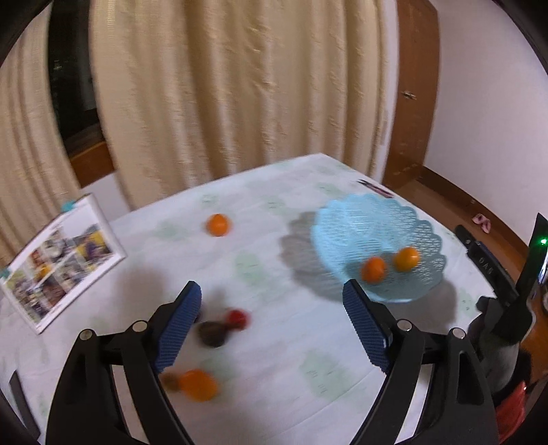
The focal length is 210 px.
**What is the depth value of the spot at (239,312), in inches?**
9.3

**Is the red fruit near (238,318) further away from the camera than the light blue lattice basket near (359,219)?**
nope

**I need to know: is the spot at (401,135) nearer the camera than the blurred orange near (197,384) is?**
nope

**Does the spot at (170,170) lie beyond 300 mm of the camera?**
yep

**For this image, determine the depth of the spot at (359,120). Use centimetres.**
82.4

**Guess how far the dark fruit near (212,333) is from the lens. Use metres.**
0.210

